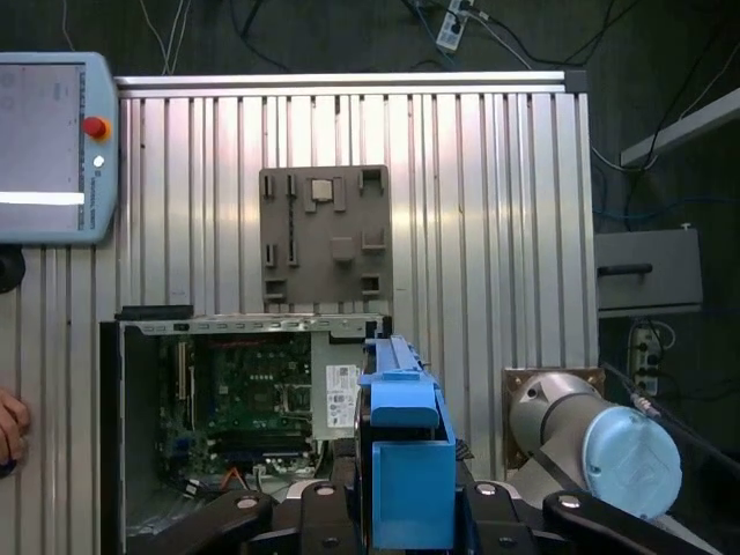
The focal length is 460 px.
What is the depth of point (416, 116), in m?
0.758
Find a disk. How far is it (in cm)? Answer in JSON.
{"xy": [405, 434], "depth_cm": 12.3}
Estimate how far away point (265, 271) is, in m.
0.731
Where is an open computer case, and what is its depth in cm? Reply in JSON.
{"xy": [152, 348], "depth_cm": 69.0}
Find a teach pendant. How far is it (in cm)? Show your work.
Pixel: (52, 143)
Edge pixels: (60, 52), (60, 244)
Span in the image = 244 - 52 = 192 px
Actual span: about 30.1 cm
Depth = focal length * actual span / span in the image = 460 * 30.1 / 192 = 72.1 cm
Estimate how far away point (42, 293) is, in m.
0.735
